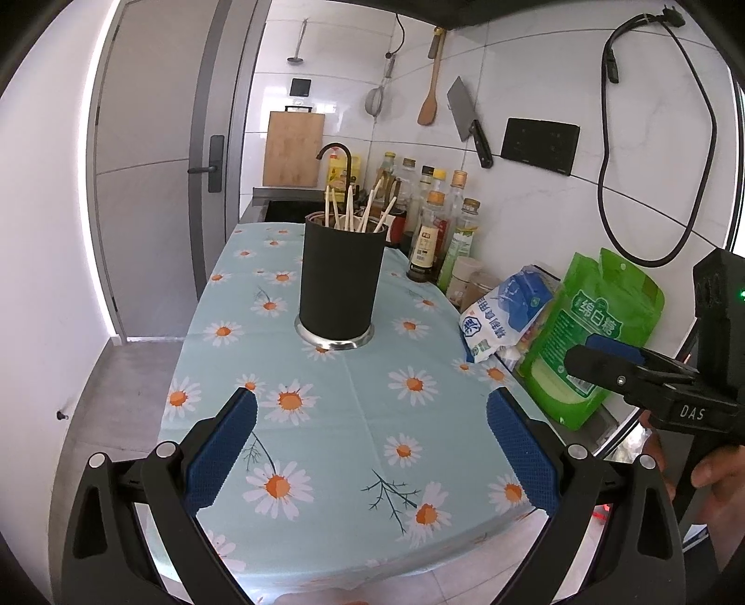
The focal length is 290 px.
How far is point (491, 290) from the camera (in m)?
0.454
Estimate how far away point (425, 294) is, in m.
0.578
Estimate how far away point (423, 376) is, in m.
0.371
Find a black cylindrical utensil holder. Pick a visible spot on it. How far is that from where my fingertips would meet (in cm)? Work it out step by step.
Where the fingertips would meet: at (373, 386), depth ≈ 13.1 cm
Black cylindrical utensil holder: at (340, 261), depth ≈ 33.1 cm
Ahead = object depth − fingertip depth = 33.1 − 13.1 = 20.0 cm
Right of the fingertips ≈ -4.0 cm
Down from the fingertips ≈ -9.3 cm
Straight-line distance = √(ahead² + right² + down²) = √(20.0² + (-4.0)² + (-9.3)²) = 22.4 cm
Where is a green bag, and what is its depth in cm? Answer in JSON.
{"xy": [609, 297], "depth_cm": 26.9}
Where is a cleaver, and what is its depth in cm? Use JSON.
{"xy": [459, 99], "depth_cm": 54.1}
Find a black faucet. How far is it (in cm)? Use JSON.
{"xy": [329, 145], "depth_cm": 99.6}
